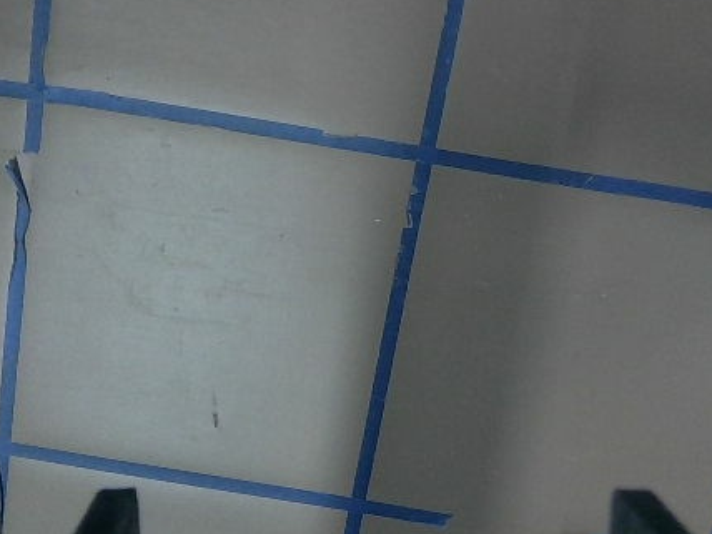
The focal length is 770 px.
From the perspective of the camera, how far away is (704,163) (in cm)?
47.9

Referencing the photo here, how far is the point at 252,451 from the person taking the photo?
1.691ft

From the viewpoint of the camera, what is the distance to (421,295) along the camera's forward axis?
0.493 metres

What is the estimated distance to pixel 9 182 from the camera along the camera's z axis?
46.8 cm

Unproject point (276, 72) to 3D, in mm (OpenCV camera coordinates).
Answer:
(-47, -117, 457)

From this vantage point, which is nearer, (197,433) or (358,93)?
(358,93)

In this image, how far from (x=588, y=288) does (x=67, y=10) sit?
0.361m

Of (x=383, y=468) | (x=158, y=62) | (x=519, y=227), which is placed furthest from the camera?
(x=383, y=468)

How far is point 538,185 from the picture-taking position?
479 millimetres

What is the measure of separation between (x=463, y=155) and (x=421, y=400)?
161 mm

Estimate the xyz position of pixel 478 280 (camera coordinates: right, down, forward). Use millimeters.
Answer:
(77, 8, 492)

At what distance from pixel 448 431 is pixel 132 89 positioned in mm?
297

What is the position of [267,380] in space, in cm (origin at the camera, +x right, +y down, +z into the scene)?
(-5.8, 7.4, 50.4)

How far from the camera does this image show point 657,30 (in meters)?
0.459

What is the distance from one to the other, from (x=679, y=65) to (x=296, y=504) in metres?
0.368

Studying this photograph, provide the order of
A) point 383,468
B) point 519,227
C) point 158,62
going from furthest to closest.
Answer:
point 383,468 > point 519,227 > point 158,62

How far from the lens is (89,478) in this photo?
51.7cm

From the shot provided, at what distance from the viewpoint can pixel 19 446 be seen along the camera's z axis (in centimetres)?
51.0

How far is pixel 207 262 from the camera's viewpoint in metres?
0.484

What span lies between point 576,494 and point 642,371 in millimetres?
94

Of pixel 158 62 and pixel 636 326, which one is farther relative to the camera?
pixel 636 326

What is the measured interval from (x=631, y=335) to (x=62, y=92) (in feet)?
1.265
